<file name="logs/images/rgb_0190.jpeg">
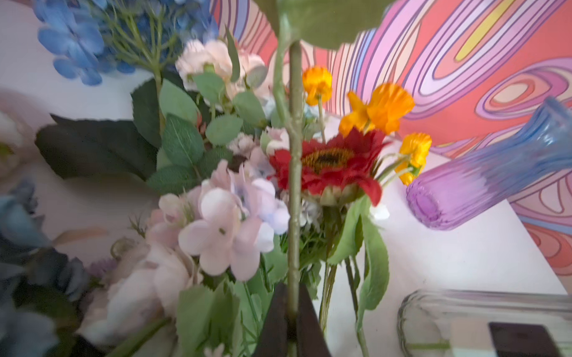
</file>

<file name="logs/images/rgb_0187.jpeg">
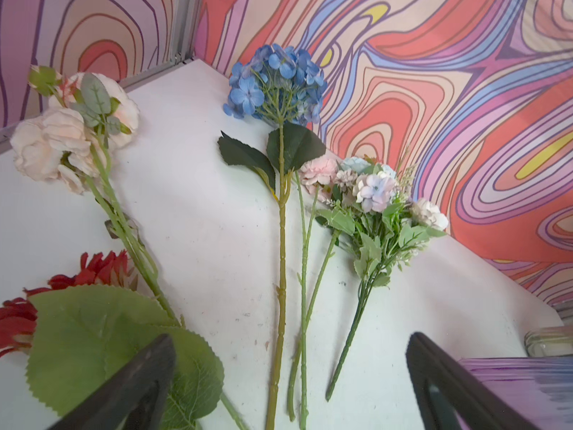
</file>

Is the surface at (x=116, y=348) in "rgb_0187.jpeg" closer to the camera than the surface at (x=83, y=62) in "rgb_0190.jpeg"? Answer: yes
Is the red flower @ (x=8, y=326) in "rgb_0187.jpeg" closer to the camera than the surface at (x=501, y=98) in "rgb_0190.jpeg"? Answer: yes
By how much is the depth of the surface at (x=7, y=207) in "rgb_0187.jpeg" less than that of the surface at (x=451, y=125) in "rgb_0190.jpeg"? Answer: 32.7 cm
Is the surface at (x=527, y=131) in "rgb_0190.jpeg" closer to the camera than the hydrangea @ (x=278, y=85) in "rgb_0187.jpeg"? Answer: yes
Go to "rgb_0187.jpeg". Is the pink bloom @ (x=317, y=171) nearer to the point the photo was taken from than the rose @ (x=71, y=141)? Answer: no
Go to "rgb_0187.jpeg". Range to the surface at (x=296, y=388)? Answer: about 24.1 cm
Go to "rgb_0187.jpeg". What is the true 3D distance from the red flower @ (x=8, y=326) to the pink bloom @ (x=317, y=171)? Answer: about 35.7 cm
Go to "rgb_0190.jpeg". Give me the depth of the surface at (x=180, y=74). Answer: about 23.2 cm
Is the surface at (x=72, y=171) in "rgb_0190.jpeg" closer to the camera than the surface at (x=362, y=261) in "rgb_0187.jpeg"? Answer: yes
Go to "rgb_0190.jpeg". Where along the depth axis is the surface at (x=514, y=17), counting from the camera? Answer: about 35.4 cm
